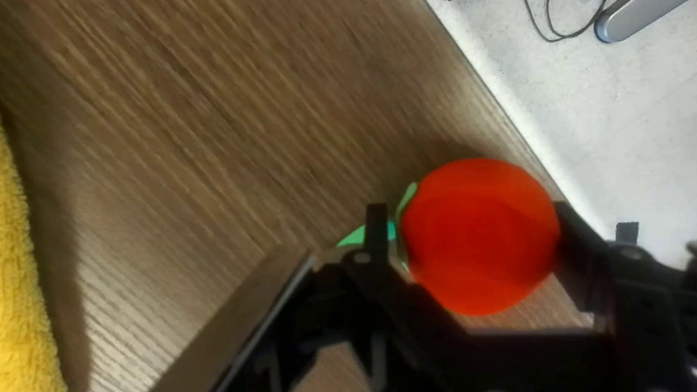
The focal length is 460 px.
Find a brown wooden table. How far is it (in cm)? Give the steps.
Position in the image: (245, 109)
Endpoints: (27, 193), (479, 82)
Apparent span = √((479 - 27)² + (193 - 82)²) = 465 px
Actual span ≈ 16.3 cm
Depth = focal length × actual span / apparent span = 460 × 16.3 / 465 = 16.1 cm
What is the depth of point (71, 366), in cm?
18.0
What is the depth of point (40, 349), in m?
0.17
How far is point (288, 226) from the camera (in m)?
0.17
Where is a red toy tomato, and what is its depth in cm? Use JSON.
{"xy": [479, 238], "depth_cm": 13.7}
